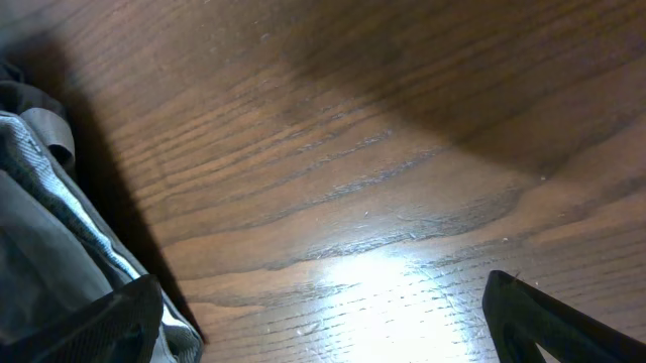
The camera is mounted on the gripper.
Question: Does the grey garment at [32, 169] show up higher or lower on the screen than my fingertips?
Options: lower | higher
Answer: higher

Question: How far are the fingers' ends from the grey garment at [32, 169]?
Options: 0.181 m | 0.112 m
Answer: 0.181 m

